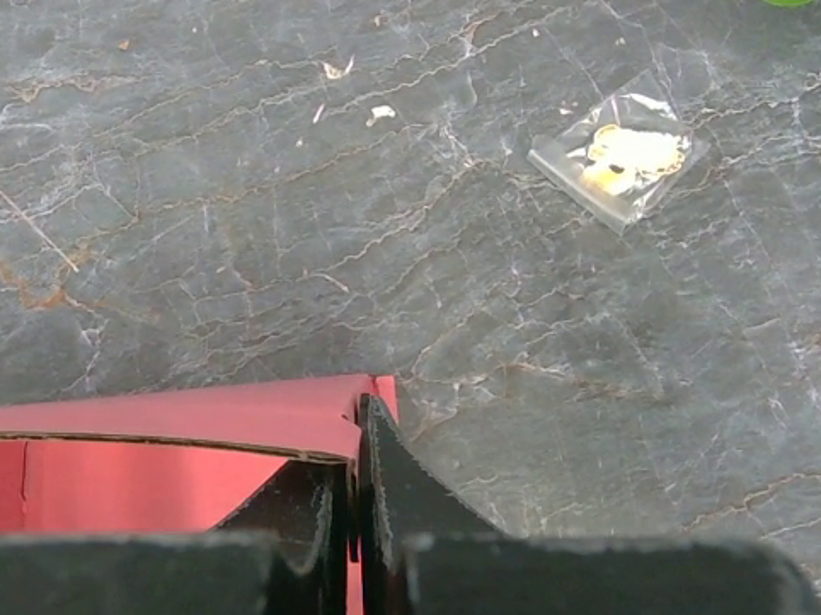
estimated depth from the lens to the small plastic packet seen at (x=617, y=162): 22 centimeters
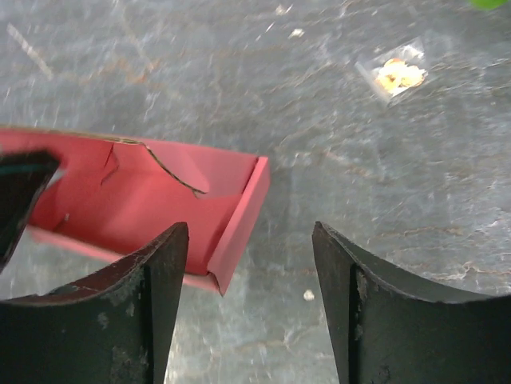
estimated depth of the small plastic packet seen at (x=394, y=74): 23 centimeters
